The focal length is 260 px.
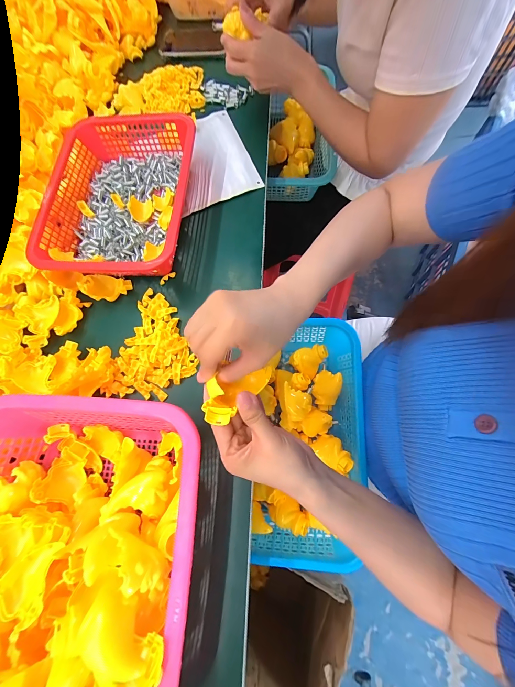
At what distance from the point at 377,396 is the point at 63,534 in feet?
1.291

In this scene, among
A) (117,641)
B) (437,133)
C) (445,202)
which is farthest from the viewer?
(437,133)

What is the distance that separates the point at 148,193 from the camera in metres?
0.458

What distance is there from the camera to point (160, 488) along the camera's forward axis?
0.286 m

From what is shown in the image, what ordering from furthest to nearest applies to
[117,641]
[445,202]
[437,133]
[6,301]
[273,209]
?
[273,209]
[437,133]
[6,301]
[445,202]
[117,641]

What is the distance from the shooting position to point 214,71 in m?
0.560

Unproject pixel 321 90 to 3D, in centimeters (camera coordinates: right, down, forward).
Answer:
(9.9, -39.0, 40.2)

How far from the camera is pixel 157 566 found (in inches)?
9.23

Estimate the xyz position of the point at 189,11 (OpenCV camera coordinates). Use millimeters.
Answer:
(-150, -729, 572)

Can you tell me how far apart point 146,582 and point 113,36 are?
3.025 feet

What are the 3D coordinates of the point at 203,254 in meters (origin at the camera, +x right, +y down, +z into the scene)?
(-0.087, -0.143, 0.421)

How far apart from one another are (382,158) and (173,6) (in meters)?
0.613

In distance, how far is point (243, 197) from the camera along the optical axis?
44.8cm

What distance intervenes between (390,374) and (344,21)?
47.8 centimetres

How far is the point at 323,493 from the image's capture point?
240 millimetres

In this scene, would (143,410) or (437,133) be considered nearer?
(143,410)

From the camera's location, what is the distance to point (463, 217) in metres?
0.242

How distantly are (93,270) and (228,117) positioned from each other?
0.398 m

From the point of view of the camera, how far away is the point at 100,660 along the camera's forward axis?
196 millimetres

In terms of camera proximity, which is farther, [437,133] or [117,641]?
[437,133]

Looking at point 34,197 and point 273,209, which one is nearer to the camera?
point 34,197

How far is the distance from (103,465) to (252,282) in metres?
0.328

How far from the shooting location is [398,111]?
0.353 metres
